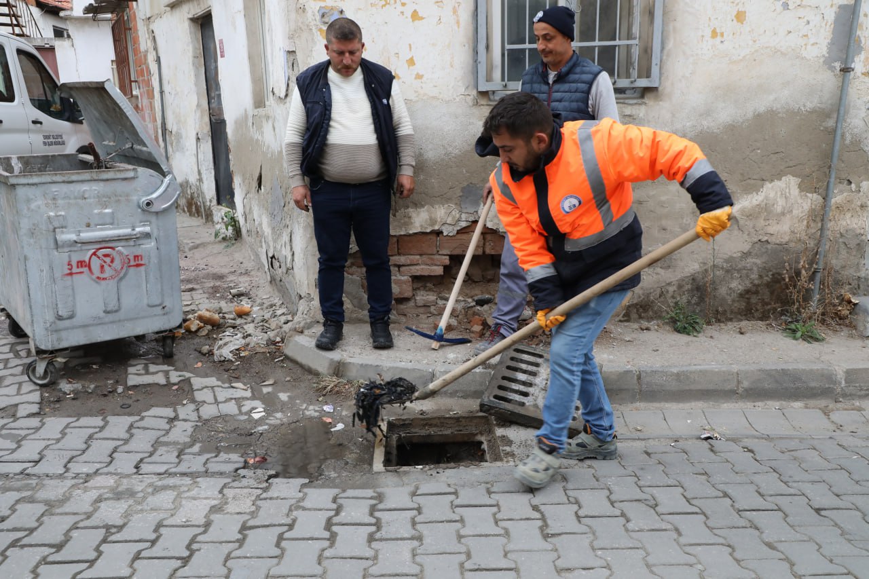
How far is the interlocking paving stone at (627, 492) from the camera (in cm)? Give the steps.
Endpoints: (610, 498), (654, 500)
Real size: about 19.2 cm
Apparent size = sqrt((654 - 610)^2 + (500 - 498)^2) = 44 px
Focal length: about 750 px
Depth = focal length * real size / apparent size = 750 * 19.2 / 44 = 327.3 cm
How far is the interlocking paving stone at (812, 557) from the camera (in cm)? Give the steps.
Endpoints: (777, 543), (848, 575)
Real size: about 28.1 cm
Apparent size = sqrt((848 - 777)^2 + (575 - 543)^2) = 78 px
Depth = focal length * real size / apparent size = 750 * 28.1 / 78 = 270.2 cm
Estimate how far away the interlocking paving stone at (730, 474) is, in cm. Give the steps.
Endpoints: (704, 472), (748, 473)
Real size: about 19.8 cm
Apparent size = sqrt((748 - 704)^2 + (473 - 472)^2) = 44 px
Depth = focal length * real size / apparent size = 750 * 19.8 / 44 = 337.5 cm
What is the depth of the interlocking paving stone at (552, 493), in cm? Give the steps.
Endpoints: (531, 500), (567, 498)
Real size: about 15.9 cm
Apparent size = sqrt((567 - 531)^2 + (500 - 498)^2) = 36 px
Depth = focal length * real size / apparent size = 750 * 15.9 / 36 = 331.2 cm
